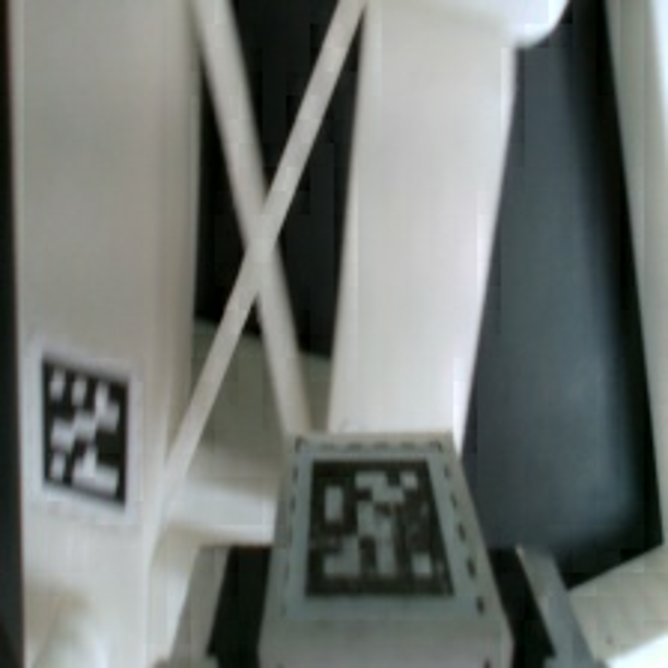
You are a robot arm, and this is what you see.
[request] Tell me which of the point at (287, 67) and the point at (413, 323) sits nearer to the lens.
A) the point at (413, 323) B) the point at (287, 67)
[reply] A) the point at (413, 323)
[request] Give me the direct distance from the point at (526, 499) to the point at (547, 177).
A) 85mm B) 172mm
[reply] A) 85mm
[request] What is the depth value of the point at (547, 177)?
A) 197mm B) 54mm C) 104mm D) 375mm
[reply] A) 197mm
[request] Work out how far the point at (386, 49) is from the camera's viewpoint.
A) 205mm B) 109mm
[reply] B) 109mm
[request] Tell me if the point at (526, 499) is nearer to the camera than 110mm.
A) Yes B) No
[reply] B) No
